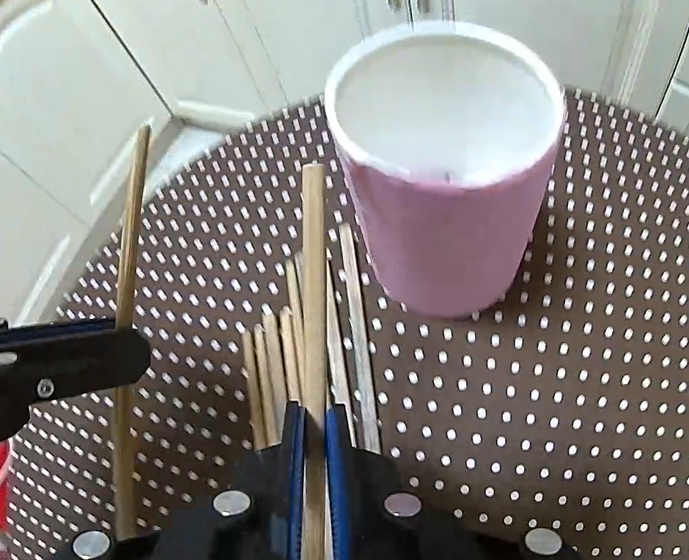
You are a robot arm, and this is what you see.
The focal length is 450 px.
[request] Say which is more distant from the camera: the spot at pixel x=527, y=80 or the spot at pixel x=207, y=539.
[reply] the spot at pixel x=527, y=80
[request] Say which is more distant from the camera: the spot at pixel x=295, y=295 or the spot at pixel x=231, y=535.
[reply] the spot at pixel x=295, y=295
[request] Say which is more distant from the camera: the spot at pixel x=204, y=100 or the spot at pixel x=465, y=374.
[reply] the spot at pixel x=204, y=100
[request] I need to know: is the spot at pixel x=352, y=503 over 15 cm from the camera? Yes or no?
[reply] no
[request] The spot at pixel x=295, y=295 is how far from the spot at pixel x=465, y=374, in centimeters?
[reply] 9.4 cm
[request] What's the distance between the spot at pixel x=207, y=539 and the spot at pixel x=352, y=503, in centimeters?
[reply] 2.9 cm
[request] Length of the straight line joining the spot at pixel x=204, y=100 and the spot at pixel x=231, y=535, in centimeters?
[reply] 120.0 cm
